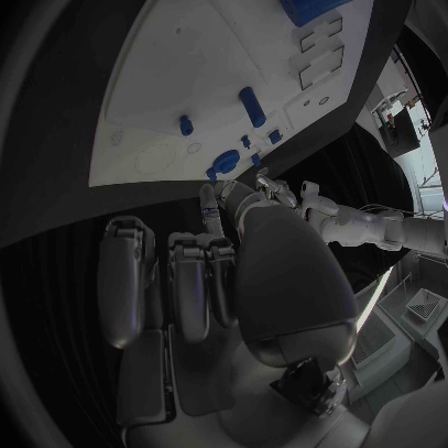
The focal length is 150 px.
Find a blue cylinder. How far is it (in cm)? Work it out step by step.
Pixel: (252, 106)
Edges: (243, 88), (261, 126)
Size in pixels = √((261 − 243)² + (126 − 88)²) = 42 px
Actual size ≈ 4.2 cm
Depth = focal length × actual size / size in pixels = 150 × 4.2 / 42 = 15.0 cm
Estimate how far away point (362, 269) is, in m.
1.167
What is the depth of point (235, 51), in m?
0.097
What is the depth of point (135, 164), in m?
0.167
